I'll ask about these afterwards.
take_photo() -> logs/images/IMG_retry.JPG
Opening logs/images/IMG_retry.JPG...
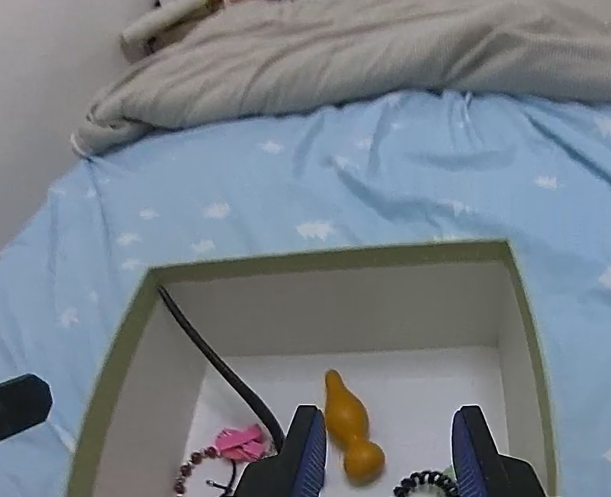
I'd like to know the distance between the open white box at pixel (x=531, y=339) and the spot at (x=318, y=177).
0.362m
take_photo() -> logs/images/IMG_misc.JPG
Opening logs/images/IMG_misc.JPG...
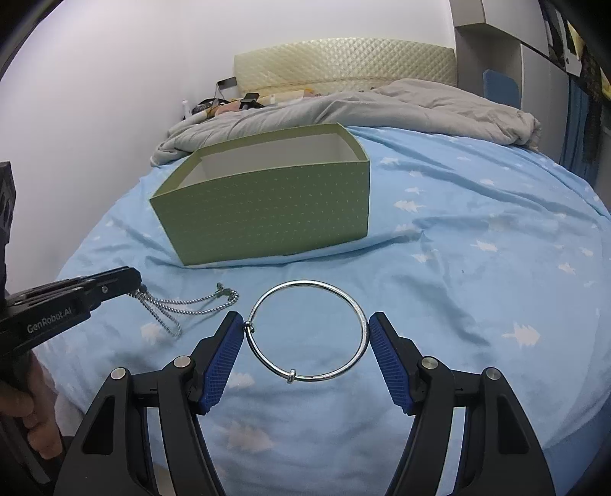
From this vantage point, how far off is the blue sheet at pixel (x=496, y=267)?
0.212m
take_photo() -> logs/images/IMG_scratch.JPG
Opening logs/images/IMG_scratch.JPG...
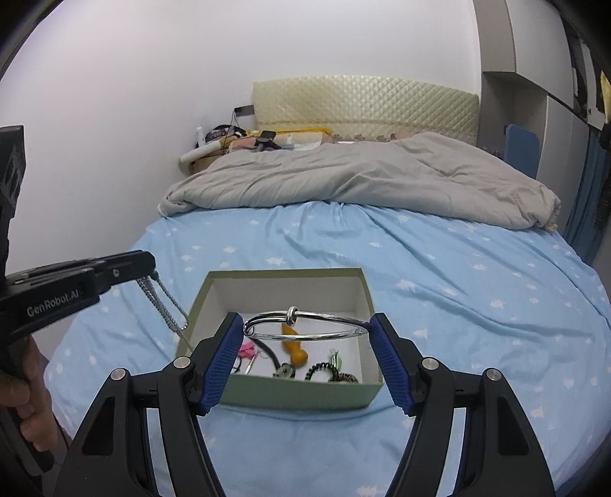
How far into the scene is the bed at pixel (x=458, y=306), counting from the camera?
0.368m
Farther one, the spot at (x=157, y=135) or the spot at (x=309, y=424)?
the spot at (x=157, y=135)
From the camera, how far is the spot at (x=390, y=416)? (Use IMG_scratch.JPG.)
0.250m
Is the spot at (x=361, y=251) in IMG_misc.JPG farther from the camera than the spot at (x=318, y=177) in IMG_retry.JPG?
no
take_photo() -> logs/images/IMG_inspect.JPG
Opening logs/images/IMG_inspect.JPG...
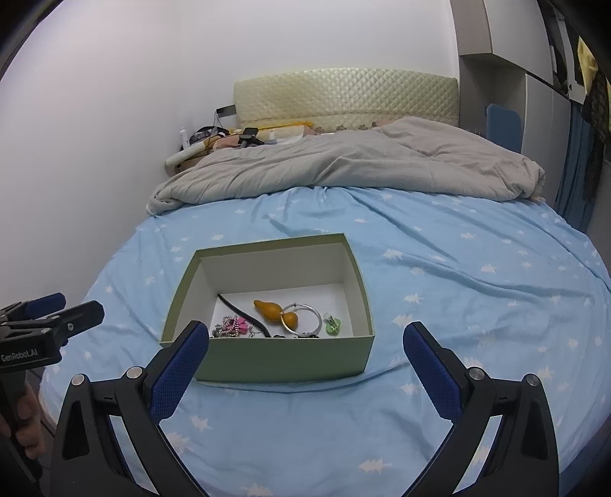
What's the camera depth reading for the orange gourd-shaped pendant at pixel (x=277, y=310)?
0.355m
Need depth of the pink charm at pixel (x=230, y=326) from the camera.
0.345m
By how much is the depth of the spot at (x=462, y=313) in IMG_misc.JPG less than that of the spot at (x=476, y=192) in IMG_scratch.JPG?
0.487m
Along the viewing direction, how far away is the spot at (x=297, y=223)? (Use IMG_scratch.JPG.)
0.636m
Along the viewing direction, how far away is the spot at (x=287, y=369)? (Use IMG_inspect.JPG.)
0.253m
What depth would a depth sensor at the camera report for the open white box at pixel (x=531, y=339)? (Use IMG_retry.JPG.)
0.219m
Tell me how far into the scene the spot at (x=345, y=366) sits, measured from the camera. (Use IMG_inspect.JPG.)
0.251m
